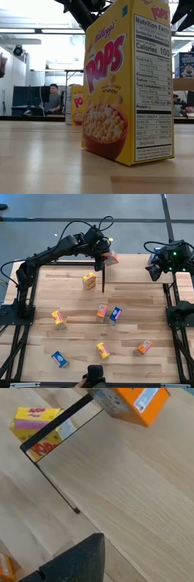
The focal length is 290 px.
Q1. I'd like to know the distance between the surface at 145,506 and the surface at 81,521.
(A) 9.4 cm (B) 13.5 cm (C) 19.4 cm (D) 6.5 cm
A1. (C)

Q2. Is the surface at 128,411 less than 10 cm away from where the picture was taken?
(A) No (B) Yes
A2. (A)

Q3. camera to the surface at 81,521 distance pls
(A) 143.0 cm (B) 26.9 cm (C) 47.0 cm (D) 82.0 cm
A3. (C)

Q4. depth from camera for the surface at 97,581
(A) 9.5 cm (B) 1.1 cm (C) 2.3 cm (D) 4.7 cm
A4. (A)

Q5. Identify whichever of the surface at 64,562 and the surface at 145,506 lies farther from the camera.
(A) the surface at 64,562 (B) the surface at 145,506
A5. (B)

